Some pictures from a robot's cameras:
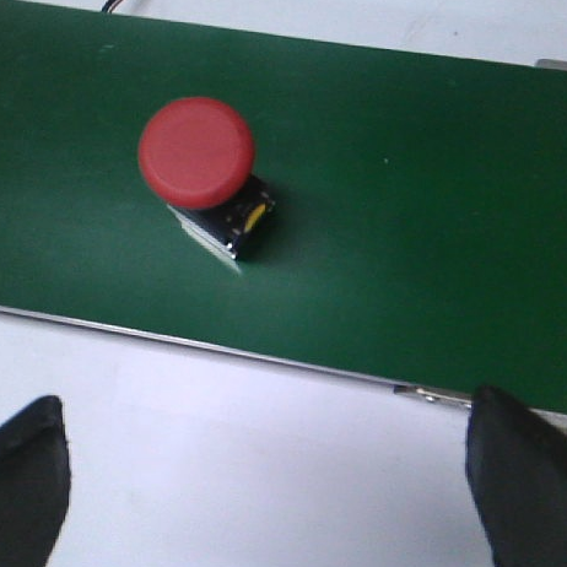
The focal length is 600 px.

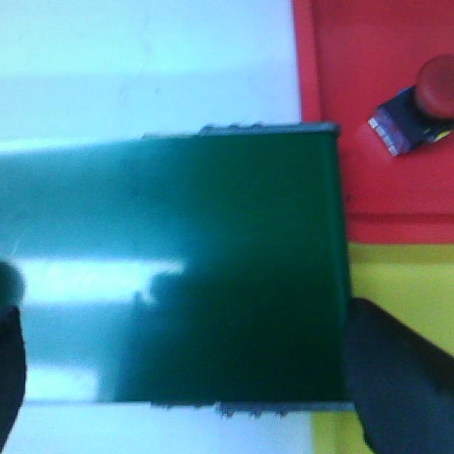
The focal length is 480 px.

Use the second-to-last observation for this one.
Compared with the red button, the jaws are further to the right in the image.
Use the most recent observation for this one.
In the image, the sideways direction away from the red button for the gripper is left.
